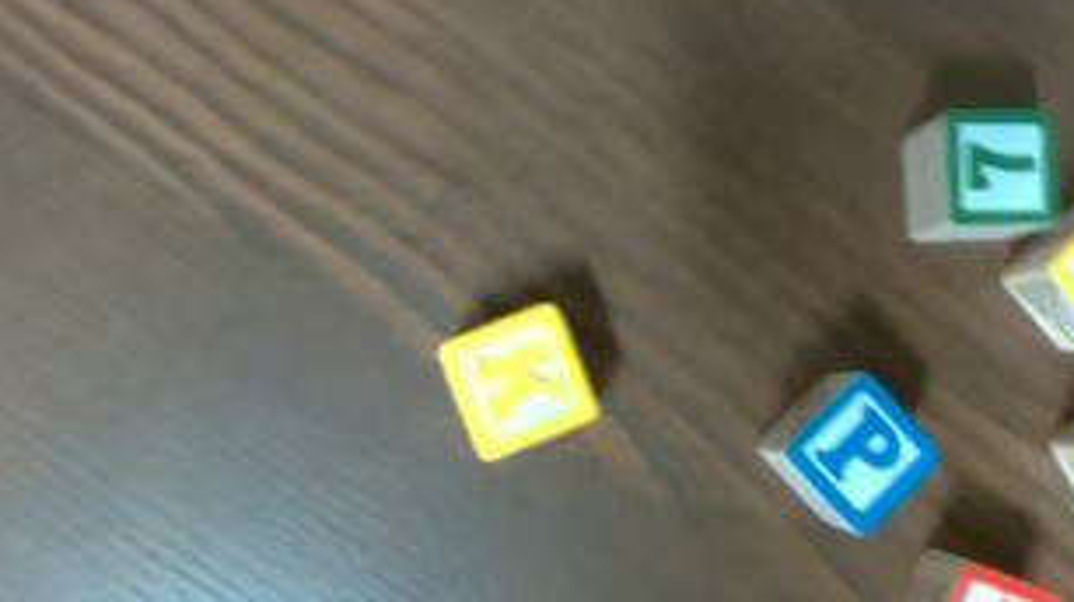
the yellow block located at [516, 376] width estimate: 3.0 centimetres
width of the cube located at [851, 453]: 3.6 centimetres
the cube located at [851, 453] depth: 28.5 centimetres
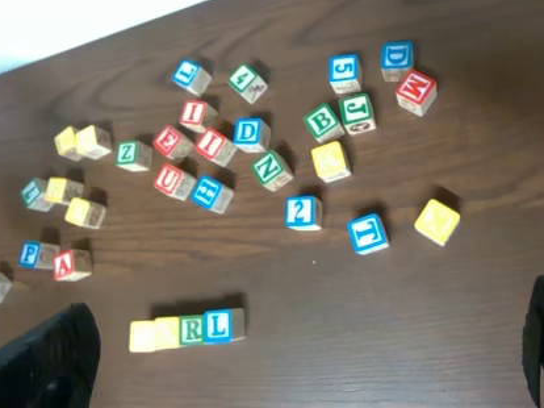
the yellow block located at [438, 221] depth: 38.1 centimetres
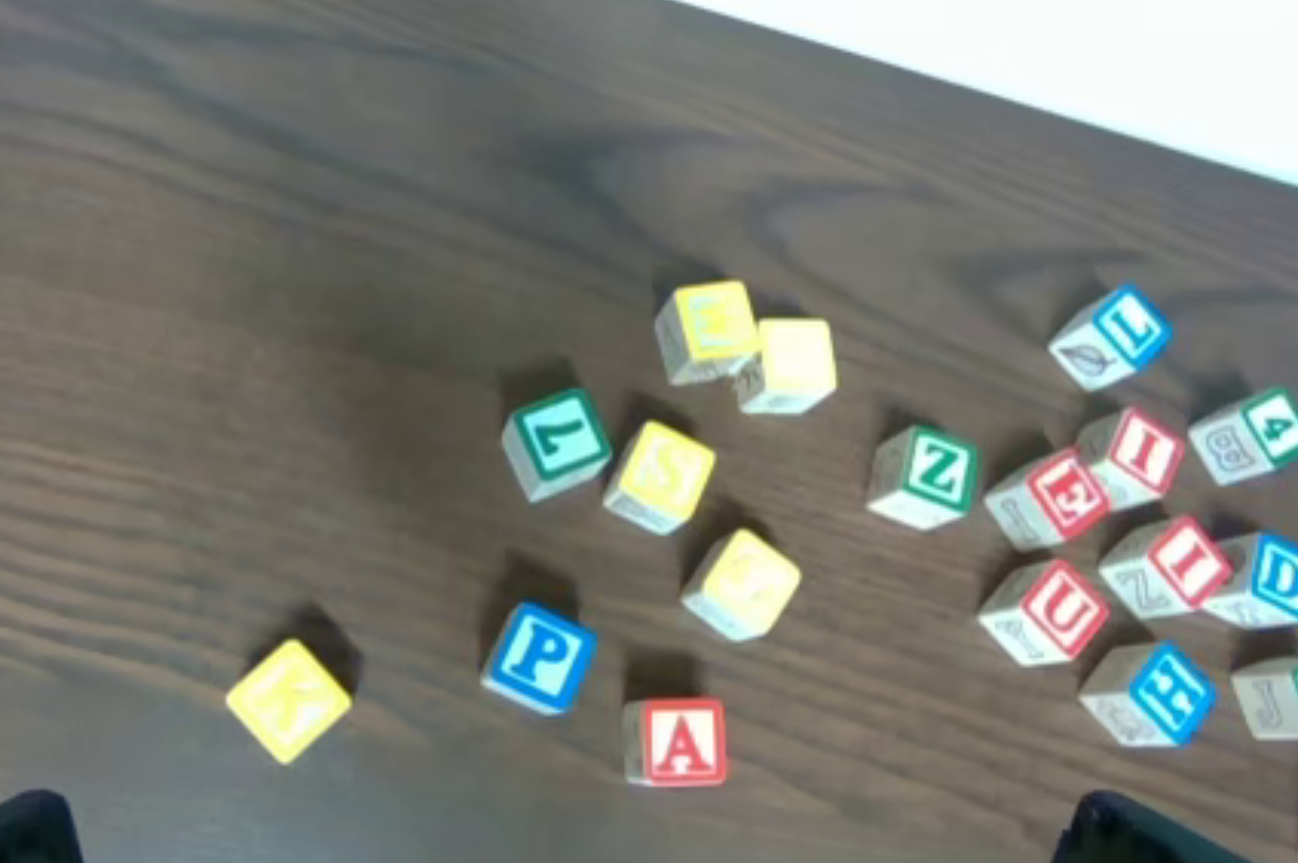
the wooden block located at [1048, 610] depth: 39.1 centimetres
